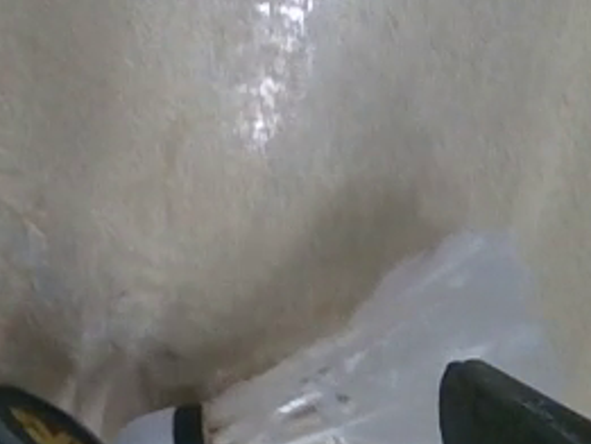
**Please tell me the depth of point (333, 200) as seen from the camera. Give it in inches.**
8

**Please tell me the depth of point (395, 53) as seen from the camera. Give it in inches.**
7

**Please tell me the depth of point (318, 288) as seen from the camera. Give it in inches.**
8

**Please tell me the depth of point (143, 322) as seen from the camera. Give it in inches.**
7

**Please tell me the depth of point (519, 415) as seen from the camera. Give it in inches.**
5

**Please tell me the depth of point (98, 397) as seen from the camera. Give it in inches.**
7

